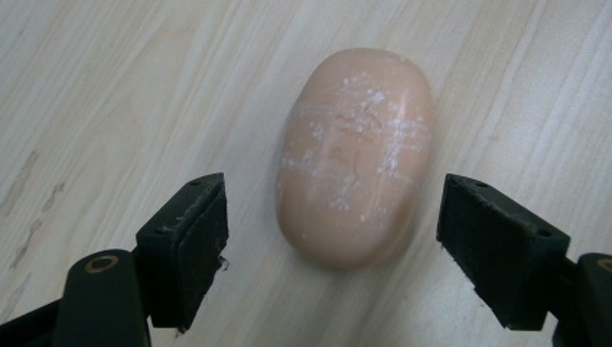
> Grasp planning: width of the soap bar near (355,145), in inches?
2.2 inches
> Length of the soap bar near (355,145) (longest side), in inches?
3.5 inches
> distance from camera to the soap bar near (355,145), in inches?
4.7 inches
